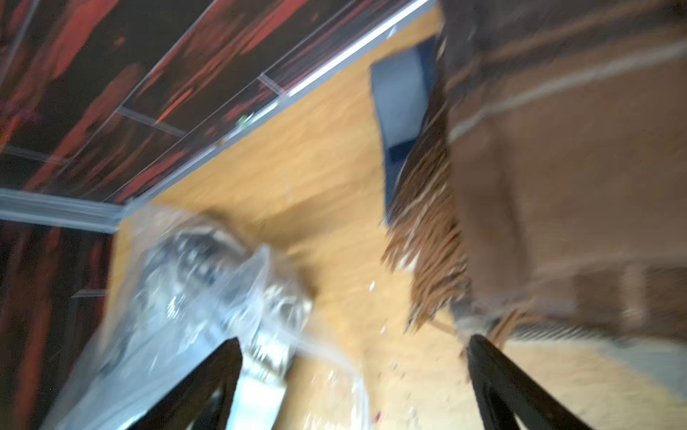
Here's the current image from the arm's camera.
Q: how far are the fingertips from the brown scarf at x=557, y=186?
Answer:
154mm
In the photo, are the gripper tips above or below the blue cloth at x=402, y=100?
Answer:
Below
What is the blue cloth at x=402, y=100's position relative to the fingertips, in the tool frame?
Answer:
Right 61mm, up 73mm and forward 232mm
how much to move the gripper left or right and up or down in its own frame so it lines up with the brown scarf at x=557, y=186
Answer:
Right 128mm and up 36mm
